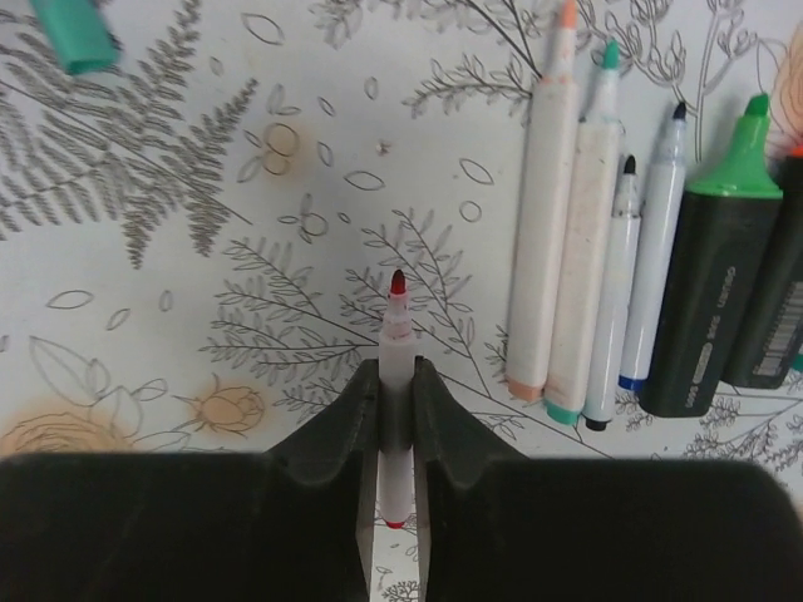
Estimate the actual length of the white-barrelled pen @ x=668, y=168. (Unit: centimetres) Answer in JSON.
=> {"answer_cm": 8.7}
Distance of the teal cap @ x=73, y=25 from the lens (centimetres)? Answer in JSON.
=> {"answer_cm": 11.0}
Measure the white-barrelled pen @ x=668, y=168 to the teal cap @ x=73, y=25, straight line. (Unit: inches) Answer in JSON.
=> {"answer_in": 6.1}
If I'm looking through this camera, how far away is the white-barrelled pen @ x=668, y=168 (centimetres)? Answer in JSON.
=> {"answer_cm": 14.0}
